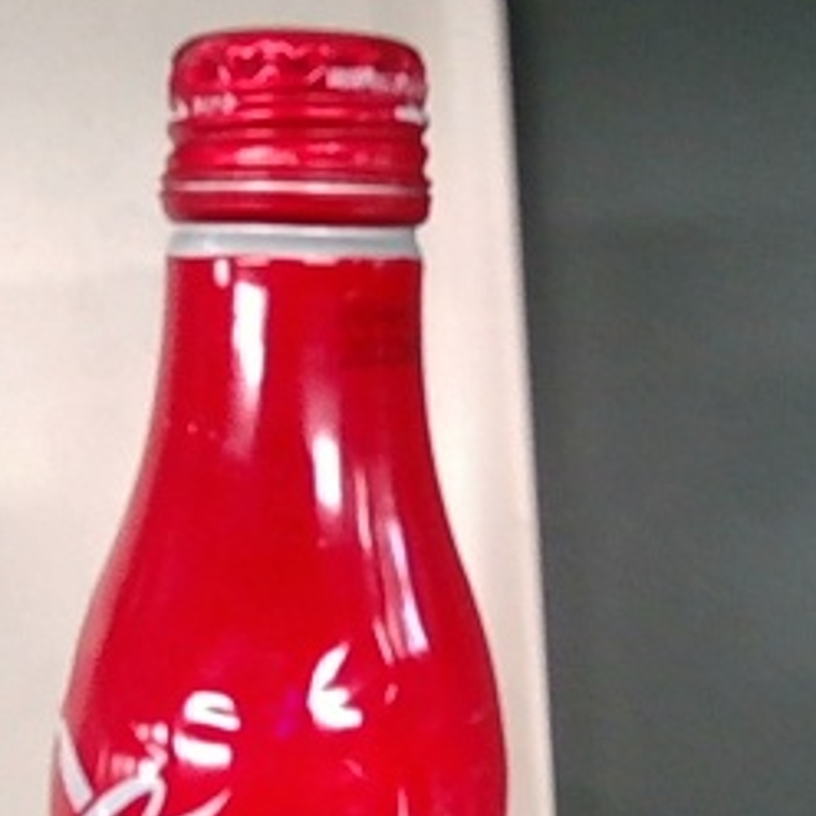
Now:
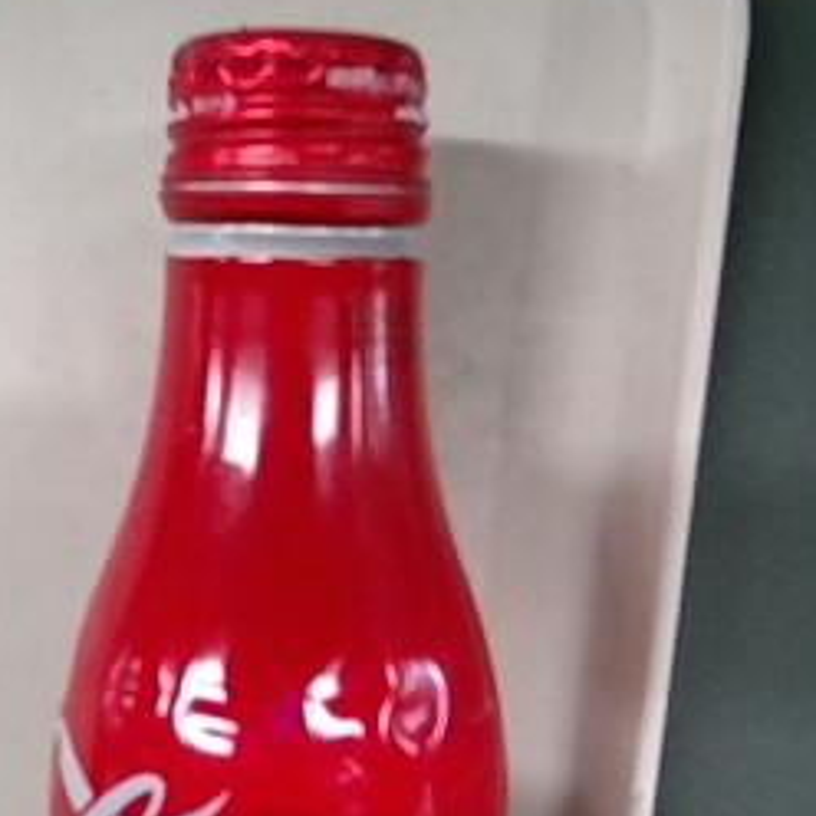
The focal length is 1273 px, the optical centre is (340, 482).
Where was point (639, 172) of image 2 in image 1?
[454, 113]
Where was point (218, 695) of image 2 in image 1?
moved
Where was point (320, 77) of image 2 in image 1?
moved
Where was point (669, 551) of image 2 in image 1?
[519, 369]
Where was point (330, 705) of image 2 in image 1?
moved
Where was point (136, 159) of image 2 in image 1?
[110, 165]
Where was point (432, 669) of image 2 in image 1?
moved
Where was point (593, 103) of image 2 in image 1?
hidden
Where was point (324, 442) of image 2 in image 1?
moved
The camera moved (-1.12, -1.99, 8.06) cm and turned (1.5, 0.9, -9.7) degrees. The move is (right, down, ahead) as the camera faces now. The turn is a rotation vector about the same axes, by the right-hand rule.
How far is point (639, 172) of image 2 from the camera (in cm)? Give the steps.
Match in image 1: (454, 113)
Lens distortion: small
With the camera's turn undone = (454, 113) rotated by (-1.5, -0.9, 9.7) degrees = (490, 172)
Shift in x = 490 - 639 = -149 px
Pixels from centre = 490 - 340 = 150 px
Depth = (focal length * move right - pixels from centre * move ahead) / shift = (1273 * (-1.12) - 150 * 8.06) / (-149) = (-1425.76 - 1209) / (-149) = -2634.76 / (-149) = 17.7 cm
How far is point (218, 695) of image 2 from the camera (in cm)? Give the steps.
Match in image 1: it moved, so can't triangulate
Estimated depth ≈ 12.0 cm
